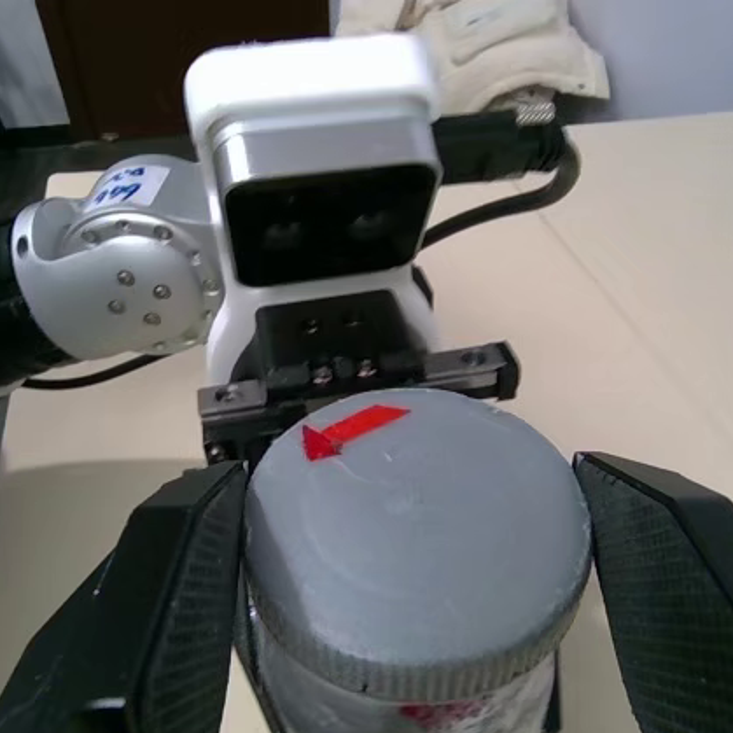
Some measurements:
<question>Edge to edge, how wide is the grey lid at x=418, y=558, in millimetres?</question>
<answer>46 mm</answer>
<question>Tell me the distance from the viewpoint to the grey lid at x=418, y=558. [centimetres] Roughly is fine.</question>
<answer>9 cm</answer>
